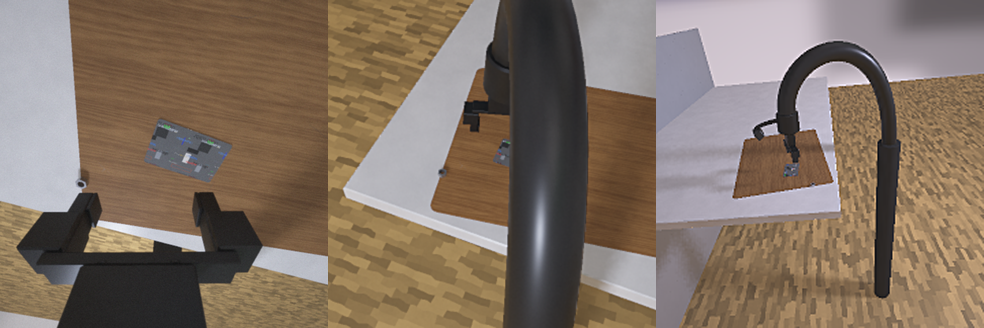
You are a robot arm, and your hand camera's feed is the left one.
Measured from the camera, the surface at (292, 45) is 134 millimeters away.
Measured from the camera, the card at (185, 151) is 181 millimeters away.
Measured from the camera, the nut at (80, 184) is 205 millimeters away.
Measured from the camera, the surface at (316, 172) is 193 millimeters away.
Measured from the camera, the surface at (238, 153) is 183 millimeters away.
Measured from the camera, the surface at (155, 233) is 256 millimeters away.
